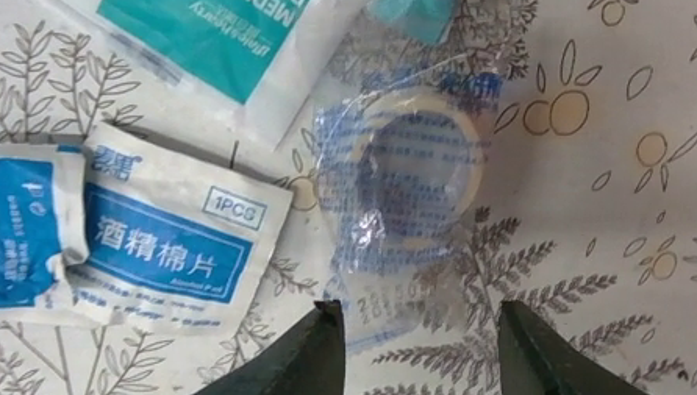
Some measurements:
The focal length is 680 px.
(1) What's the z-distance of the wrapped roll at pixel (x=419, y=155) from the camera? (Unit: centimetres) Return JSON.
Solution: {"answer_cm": 15.0}
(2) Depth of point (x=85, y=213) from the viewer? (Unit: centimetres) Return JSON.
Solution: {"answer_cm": 15.9}
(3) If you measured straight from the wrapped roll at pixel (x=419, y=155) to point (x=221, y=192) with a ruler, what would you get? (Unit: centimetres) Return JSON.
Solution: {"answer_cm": 4.8}
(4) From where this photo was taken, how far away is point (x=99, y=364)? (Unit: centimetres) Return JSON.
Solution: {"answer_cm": 18.6}
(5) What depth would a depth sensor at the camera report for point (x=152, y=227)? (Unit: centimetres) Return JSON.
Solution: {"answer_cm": 16.3}
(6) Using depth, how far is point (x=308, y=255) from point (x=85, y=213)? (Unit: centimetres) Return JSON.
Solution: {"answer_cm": 5.3}
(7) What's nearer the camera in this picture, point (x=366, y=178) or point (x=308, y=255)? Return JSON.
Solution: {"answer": "point (x=366, y=178)"}
